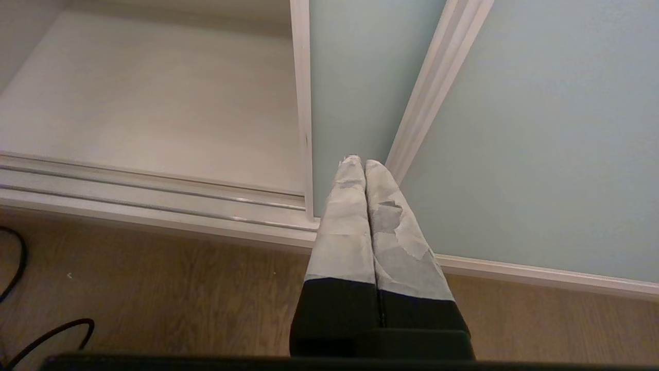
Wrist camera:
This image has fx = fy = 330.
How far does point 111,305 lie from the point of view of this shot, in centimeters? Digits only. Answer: 64.1
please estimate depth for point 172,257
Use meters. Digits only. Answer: 0.684
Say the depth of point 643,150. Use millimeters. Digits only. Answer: 321
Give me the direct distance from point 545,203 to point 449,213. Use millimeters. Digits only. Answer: 122
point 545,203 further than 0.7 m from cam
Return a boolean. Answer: false
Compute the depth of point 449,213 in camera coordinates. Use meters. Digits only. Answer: 0.485
